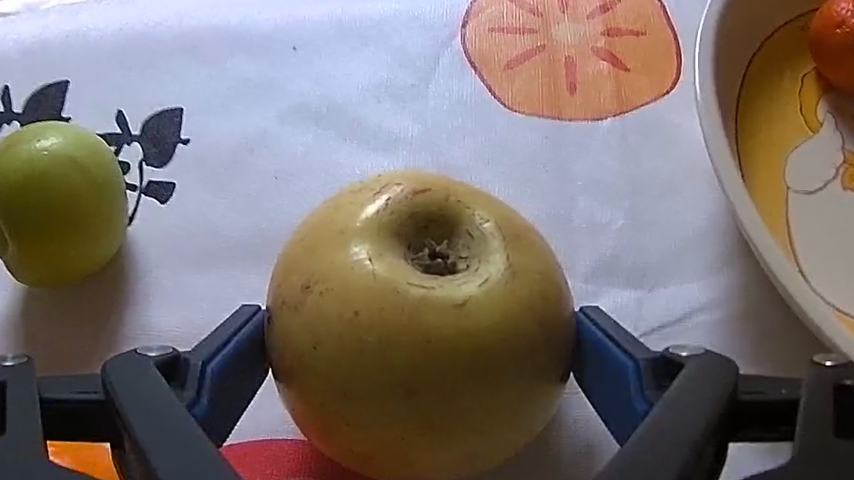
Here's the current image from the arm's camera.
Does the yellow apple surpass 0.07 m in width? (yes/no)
no
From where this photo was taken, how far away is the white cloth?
roughly 0.24 m
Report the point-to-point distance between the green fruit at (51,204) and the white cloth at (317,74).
roughly 0.11 m
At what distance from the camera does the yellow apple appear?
roughly 0.11 m
